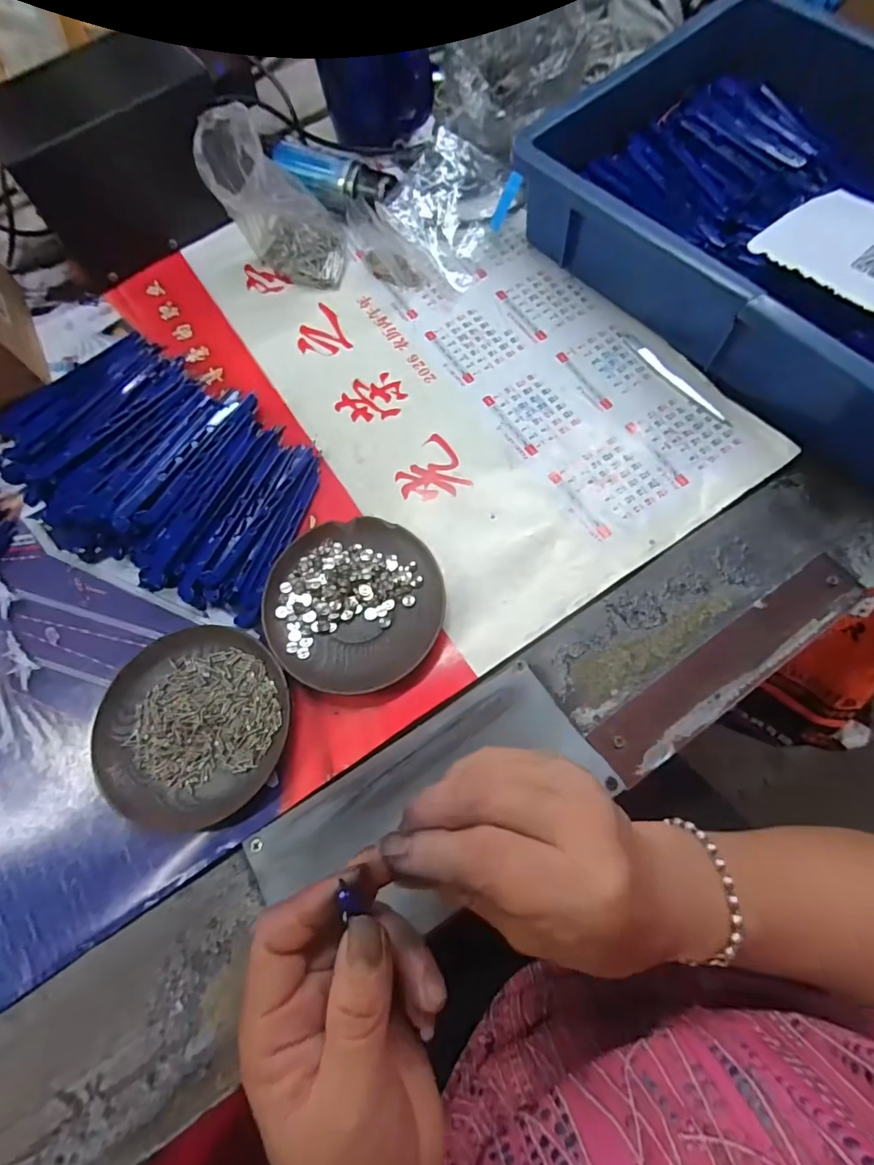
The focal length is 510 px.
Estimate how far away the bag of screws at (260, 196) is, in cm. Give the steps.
Endpoints: (199, 117), (337, 288)
Real size ~ 16.9 cm
Apparent size = sqrt((337 - 199)**2 + (288 - 117)**2) = 220 px
Distance from the camera = focal length * real size / apparent size = 510 * 16.9 / 220 = 39.2 cm
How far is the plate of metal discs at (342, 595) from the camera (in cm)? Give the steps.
Endpoints: (262, 606), (446, 606)
Real size ~ 12.1 cm
Apparent size = 446 - 262 = 184 px
Distance from the camera = focal length * real size / apparent size = 510 * 12.1 / 184 = 33.5 cm
